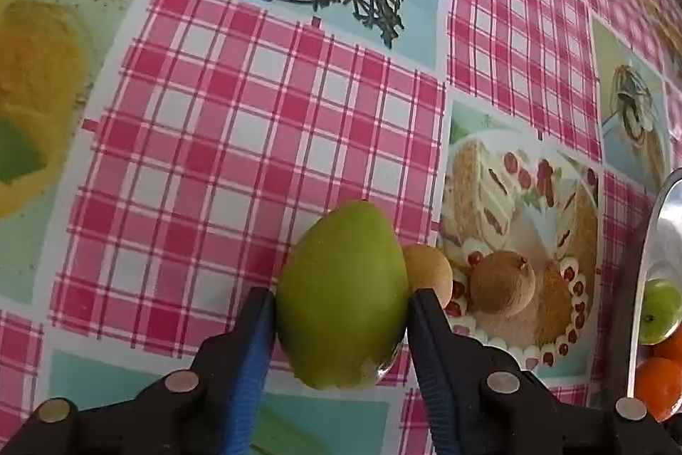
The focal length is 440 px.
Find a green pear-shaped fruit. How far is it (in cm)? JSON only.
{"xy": [342, 295], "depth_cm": 10.6}
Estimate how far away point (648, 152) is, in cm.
25.7
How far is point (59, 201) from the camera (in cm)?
11.1
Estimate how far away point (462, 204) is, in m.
0.171
